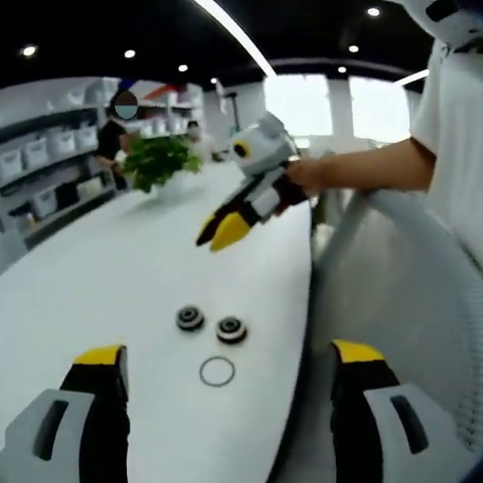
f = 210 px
(1) Which direction, right or left, would a robot push the plant to get it to the small metal wheel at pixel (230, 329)?
Solution: right
(2) At a 3 inches opening, is the small metal wheel too wide for the gripper fingers?
Solution: no
(3) To get to the small metal wheel, which way along the depth axis does the plant move, closer to the camera or farther from it?
Solution: closer
(4) Image-space vertical direction needed to move the small metal wheel onto the plant: up or down?
Solution: up
